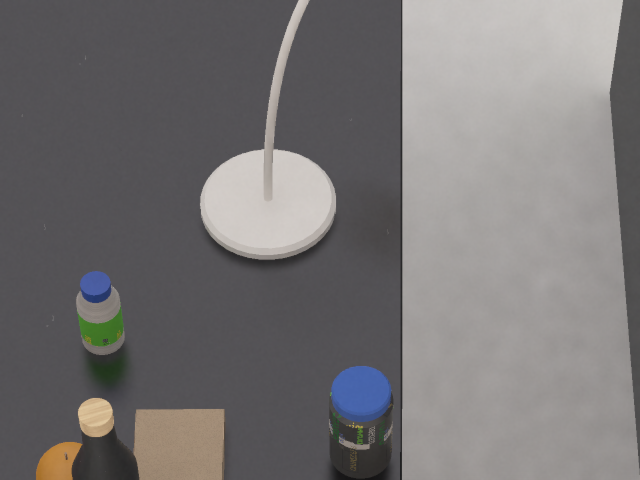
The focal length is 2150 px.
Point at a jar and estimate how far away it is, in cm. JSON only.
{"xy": [360, 422], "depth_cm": 202.5}
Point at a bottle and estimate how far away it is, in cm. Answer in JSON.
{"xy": [99, 314], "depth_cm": 214.5}
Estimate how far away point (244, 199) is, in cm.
229.8
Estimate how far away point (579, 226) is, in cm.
330.2
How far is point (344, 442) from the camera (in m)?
2.054
